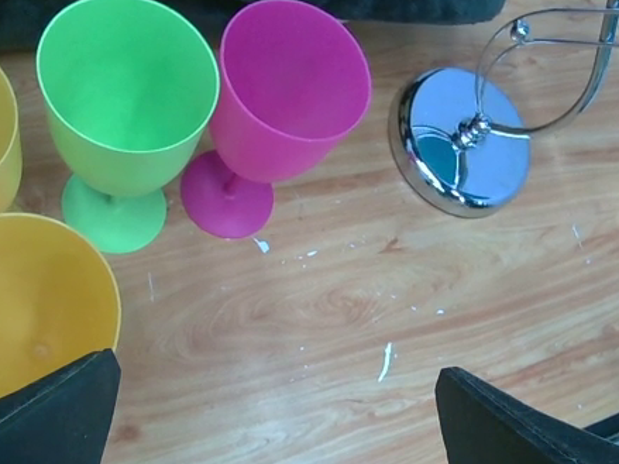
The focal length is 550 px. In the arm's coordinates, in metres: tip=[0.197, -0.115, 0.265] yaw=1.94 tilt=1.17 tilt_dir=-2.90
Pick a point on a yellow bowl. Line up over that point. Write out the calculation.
Yellow bowl: pixel (10, 296)
Going straight down, the gripper lands at: (167, 420)
Offset right in the image ≈ -0.095 m
Offset up in the image ≈ 0.053 m
Image right, in the arm's axes = (cos(yaw), sin(yaw)) = (cos(1.94), sin(1.94)) = (-0.361, 0.933)
Image up, in the arm's axes = (-sin(yaw), cos(yaw)) = (-0.933, -0.361)
Move = offset right * image right + offset up * image up = -0.095 * (-0.361, 0.933) + 0.053 * (-0.933, -0.361) = (-0.015, -0.108) m
New position = tip + move = (0.197, -0.115) + (-0.015, -0.108) = (0.182, -0.223) m
Distance to move = sqrt((-0.015)^2 + (-0.108)^2) = 0.109 m
Already lined up (within 0.02 m)? 0.109 >= 0.02, so no
